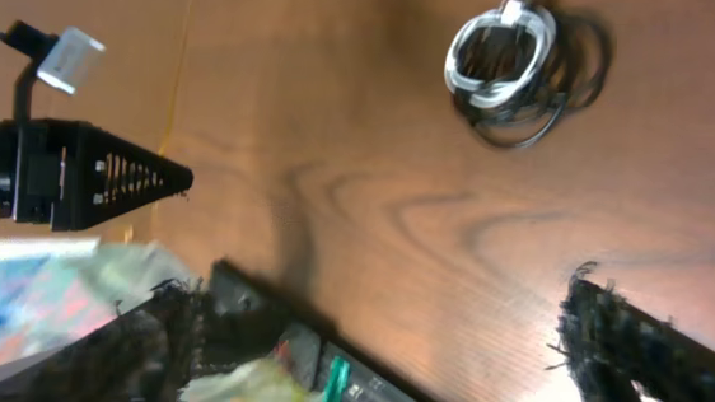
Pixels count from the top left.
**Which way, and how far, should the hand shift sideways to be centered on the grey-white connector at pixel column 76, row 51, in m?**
0.197 left

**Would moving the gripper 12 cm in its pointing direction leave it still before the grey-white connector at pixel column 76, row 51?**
yep

